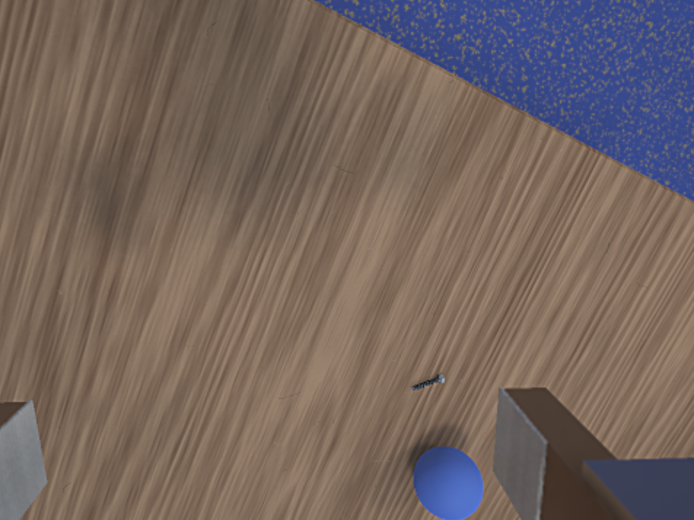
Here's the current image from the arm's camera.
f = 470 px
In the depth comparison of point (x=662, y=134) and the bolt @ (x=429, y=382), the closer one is the bolt @ (x=429, y=382).
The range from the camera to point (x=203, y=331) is 22.0 centimeters.
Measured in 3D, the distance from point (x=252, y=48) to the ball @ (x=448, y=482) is 24.5 centimeters.
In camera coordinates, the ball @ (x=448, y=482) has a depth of 27.0 centimeters.
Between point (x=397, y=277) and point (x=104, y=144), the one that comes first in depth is point (x=104, y=144).
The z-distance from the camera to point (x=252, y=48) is 18.8 centimeters.
